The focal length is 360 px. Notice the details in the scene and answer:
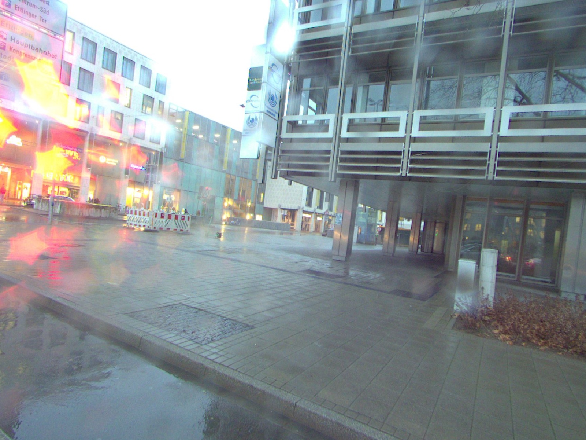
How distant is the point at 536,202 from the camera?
528 inches

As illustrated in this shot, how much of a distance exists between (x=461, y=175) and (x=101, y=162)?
4686 cm

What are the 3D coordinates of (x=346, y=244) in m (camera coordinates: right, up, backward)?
(2.11, -0.92, -14.05)

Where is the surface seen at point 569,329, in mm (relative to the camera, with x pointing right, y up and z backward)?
(4192, -1590, -5376)

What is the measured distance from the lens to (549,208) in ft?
43.8

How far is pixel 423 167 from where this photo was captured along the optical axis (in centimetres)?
1130

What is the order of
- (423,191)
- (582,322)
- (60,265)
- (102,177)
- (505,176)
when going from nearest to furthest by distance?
(582,322)
(60,265)
(505,176)
(423,191)
(102,177)

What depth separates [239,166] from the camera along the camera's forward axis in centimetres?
7297

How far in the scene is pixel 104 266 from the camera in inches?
315

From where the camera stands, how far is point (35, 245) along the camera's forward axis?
9.96 meters

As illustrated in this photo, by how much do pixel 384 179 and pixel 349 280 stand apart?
4.88m

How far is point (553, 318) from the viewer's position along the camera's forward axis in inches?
224

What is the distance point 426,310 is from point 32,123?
5029 cm

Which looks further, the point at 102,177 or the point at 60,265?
the point at 102,177

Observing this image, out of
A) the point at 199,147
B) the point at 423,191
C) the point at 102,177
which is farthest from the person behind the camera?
the point at 199,147

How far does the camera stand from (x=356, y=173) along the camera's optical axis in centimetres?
1241

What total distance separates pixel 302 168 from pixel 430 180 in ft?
16.3

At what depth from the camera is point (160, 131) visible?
53.5 metres

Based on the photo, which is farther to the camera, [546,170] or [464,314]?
[546,170]

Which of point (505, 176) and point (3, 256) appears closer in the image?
point (3, 256)

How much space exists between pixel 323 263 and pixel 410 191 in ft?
16.8

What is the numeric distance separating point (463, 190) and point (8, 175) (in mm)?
55923

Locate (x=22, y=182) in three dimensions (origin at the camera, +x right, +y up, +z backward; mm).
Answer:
(-37017, 4993, -50227)
